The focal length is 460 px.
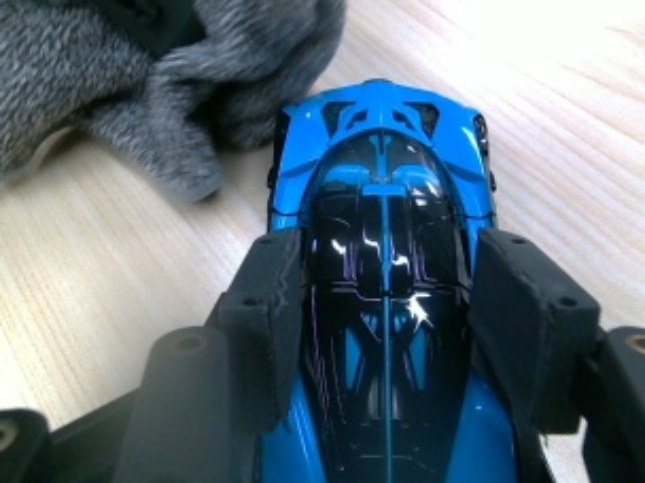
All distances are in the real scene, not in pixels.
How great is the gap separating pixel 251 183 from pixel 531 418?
0.121 m

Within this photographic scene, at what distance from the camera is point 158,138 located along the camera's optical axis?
5.99 inches

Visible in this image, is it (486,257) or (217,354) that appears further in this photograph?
(486,257)

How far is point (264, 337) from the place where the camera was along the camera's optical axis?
6.9 centimetres

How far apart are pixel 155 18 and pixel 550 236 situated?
14.4cm

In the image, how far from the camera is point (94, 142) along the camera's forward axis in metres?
0.181

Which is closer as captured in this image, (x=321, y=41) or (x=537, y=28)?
(x=321, y=41)

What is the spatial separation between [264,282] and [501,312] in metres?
0.041

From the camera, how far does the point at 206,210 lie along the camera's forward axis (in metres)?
0.161

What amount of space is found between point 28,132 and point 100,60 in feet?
0.112

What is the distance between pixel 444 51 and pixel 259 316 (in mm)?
165

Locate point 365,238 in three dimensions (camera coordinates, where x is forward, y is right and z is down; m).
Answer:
(0.096, 0.009, -0.001)

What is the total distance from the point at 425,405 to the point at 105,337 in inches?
4.04

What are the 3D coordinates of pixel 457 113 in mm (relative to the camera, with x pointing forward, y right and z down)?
(140, 42, -40)

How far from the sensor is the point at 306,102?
15.1 cm

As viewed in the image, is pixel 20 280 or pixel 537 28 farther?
pixel 537 28

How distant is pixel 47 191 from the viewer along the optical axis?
171mm

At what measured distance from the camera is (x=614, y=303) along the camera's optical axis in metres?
0.134

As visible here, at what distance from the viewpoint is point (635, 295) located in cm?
13.4

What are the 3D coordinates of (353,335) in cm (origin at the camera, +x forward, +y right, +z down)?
(8.7, 0.6, 1.8)

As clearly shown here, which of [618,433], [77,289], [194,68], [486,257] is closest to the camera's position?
[618,433]

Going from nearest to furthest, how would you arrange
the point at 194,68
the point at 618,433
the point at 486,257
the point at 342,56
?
the point at 618,433
the point at 486,257
the point at 194,68
the point at 342,56

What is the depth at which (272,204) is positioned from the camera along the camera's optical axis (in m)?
0.120
